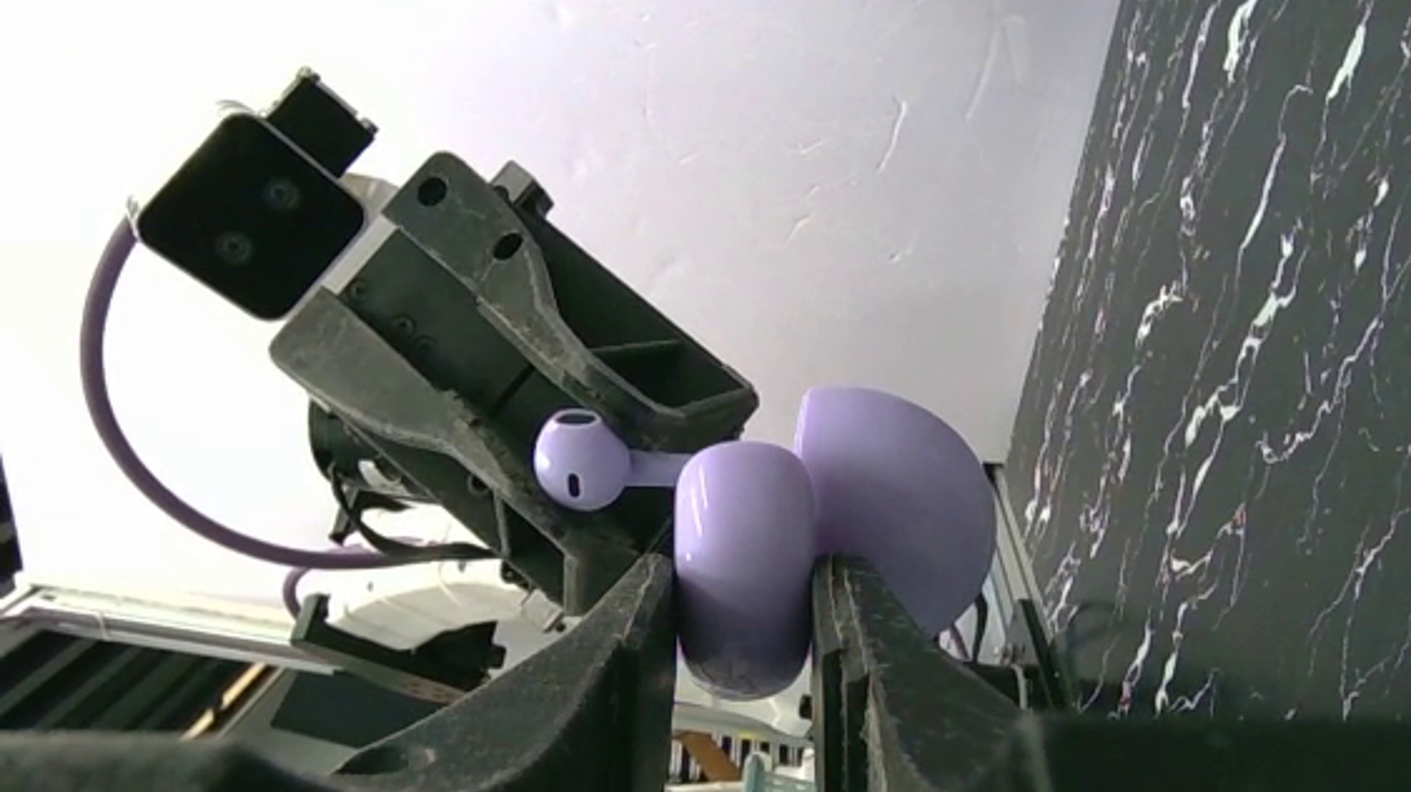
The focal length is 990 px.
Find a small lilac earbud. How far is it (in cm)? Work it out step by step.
Position in the image: (587, 467)
Edge pixels: (586, 510), (618, 437)
Span in the image = √((618 − 586)² + (510 − 437)²) = 80 px
True span ≈ 1.3 cm
Distance = focal length × true span ÷ span in the image = 990 × 1.3 ÷ 80 = 16.1 cm
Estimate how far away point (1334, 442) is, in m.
0.333
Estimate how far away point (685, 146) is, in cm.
78.7
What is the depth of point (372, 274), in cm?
24.5
